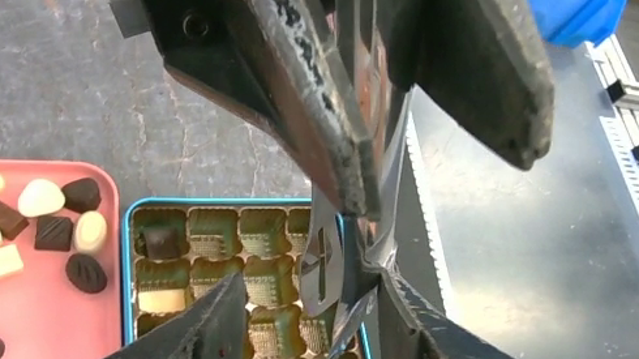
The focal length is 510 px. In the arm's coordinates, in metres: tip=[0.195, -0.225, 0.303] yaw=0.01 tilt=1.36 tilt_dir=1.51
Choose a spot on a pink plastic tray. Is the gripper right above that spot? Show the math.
Pink plastic tray: pixel (56, 329)
Where the gripper would land: (309, 285)
Gap right in the picture ≈ -0.113 m
Gap up in the picture ≈ 0.051 m (measured in the arm's xy plane; from this camera angle, the point appears below the landing spot)
Picture right, in the arm's axes = (cos(yaw), sin(yaw)) = (cos(0.01), sin(0.01)) = (1.000, 0.010)
Picture up, in the arm's axes = (-sin(yaw), cos(yaw)) = (-0.010, 1.000)
Move = gap right × picture right + gap up × picture up = -0.113 × (1.000, 0.010) + 0.051 × (-0.010, 1.000) = (-0.114, 0.050) m
New position = tip + move = (0.195, -0.225) + (-0.114, 0.050) = (0.081, -0.175) m
Length of the move = √((-0.114)² + 0.050²) = 0.124 m
Lined up (within 0.02 m)? 0.124 ≥ 0.02, so no
